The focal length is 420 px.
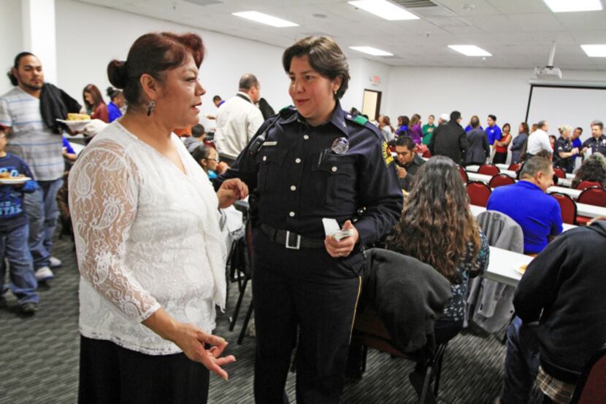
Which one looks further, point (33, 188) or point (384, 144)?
point (33, 188)

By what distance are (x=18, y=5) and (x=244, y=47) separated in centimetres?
579

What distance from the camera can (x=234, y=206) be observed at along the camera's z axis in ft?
11.0

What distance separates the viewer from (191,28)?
1021 cm

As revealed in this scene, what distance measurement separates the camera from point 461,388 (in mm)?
2516

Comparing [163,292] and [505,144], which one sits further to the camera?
[505,144]

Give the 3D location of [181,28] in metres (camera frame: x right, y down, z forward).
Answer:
(-2.93, -4.18, 10.23)

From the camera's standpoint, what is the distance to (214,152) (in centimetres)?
338

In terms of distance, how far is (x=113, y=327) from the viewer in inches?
43.1

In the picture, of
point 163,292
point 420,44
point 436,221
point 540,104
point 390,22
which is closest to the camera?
point 163,292

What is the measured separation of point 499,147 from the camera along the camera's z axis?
12062 mm

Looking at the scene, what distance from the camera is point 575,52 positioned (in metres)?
9.34

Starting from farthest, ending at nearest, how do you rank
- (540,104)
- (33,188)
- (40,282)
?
(540,104) > (40,282) > (33,188)

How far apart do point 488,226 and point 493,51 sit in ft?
29.0

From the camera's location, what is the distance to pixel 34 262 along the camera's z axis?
11.4 feet

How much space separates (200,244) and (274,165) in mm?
630

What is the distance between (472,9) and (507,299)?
4.99 m

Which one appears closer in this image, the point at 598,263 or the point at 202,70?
the point at 598,263

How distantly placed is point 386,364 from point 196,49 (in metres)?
2.27

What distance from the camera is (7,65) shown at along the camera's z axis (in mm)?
6988

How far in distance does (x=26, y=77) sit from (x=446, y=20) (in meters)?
6.50

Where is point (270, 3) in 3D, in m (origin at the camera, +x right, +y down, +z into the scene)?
(-0.54, -3.30, 7.03)

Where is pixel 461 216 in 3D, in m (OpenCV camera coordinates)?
(0.76, 0.07, 2.03)
